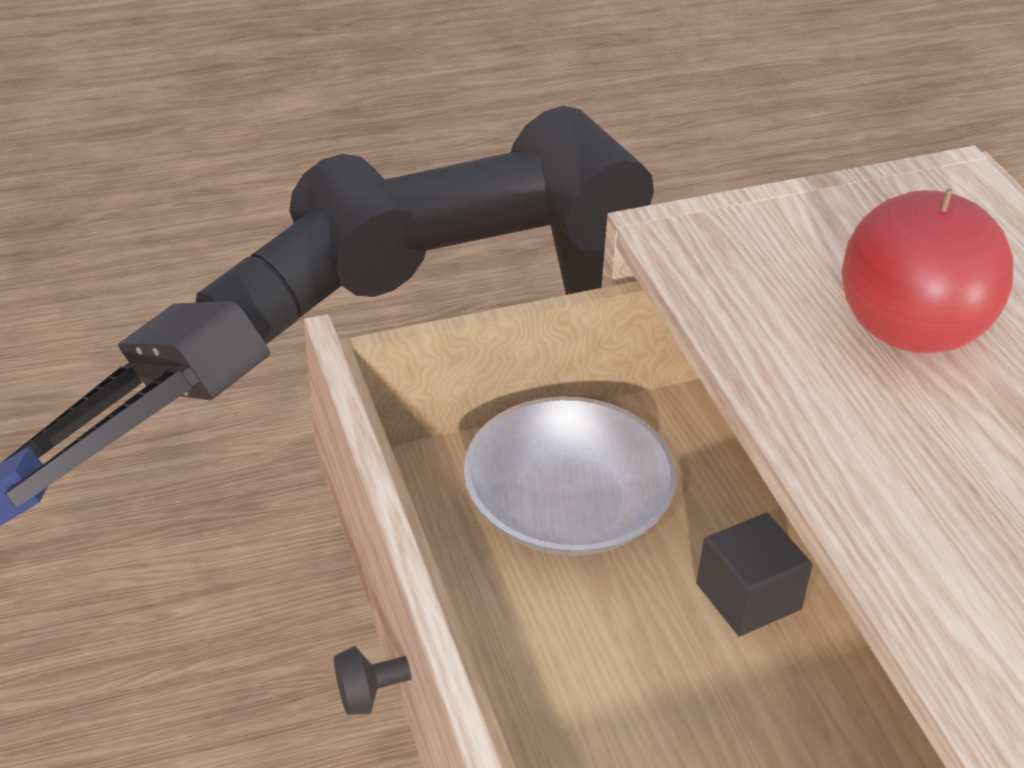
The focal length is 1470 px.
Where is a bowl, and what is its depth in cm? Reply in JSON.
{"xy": [570, 475], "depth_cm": 73.1}
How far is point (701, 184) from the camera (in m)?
1.668
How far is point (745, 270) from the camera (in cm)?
70.0
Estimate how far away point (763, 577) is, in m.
0.645
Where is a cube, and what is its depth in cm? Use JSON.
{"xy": [753, 573], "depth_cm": 64.7}
